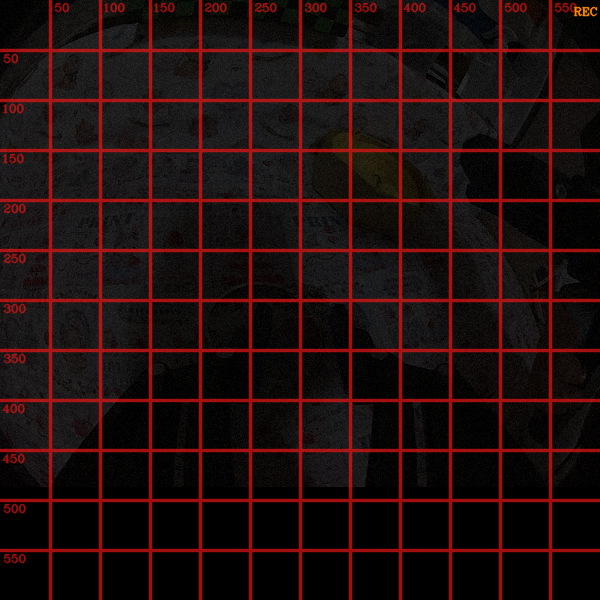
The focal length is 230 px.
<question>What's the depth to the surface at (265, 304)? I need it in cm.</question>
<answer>12</answer>
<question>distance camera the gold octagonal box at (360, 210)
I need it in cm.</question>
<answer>18</answer>
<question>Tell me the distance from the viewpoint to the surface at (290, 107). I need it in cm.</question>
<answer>19</answer>
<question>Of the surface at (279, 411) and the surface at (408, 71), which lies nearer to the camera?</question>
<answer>surface at (279, 411)</answer>
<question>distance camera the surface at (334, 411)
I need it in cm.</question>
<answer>10</answer>
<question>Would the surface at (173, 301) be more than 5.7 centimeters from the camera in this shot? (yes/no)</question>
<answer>Yes.</answer>
